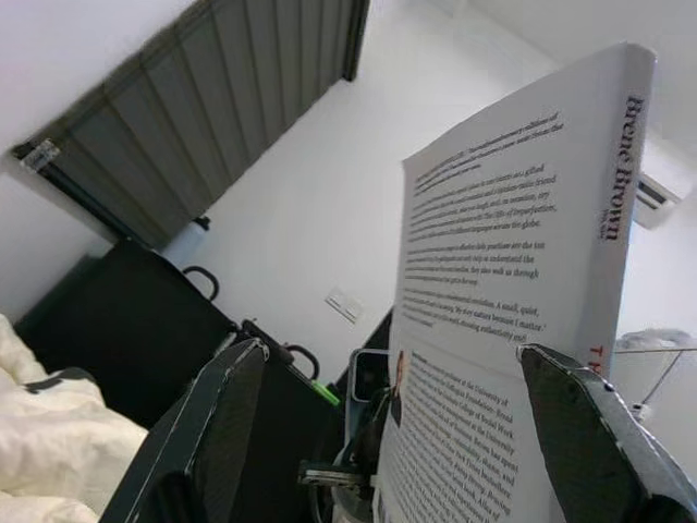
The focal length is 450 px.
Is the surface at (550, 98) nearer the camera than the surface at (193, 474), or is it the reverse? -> The surface at (193, 474).
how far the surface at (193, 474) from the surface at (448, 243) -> 16.9 cm.
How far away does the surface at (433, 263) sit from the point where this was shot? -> 23.1 cm.
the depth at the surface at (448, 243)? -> 21.4 cm.
